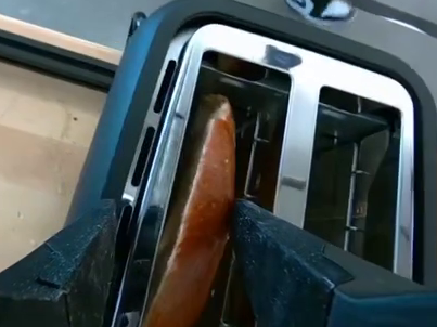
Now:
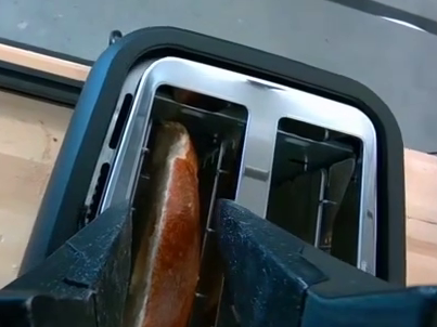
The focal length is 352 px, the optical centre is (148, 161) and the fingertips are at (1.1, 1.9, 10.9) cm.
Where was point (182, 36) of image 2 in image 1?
[226, 4]
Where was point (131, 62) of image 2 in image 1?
[177, 27]
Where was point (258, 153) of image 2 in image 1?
[301, 122]
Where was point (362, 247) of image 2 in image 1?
[400, 224]
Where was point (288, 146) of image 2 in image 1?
[326, 118]
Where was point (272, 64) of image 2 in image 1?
[312, 35]
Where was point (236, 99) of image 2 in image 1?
[280, 66]
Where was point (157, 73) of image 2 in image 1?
[203, 38]
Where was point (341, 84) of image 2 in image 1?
[377, 57]
